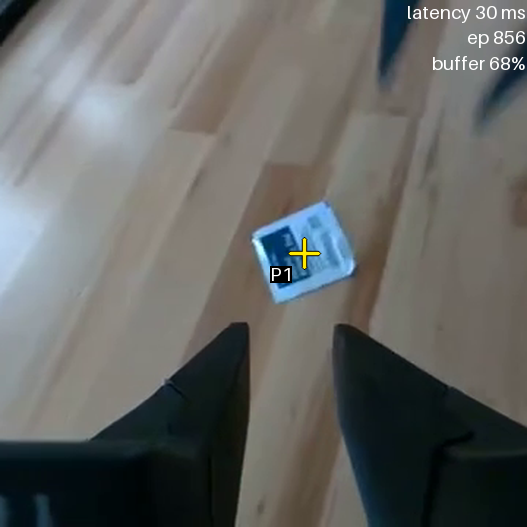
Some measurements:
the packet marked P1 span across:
5.0 centimetres
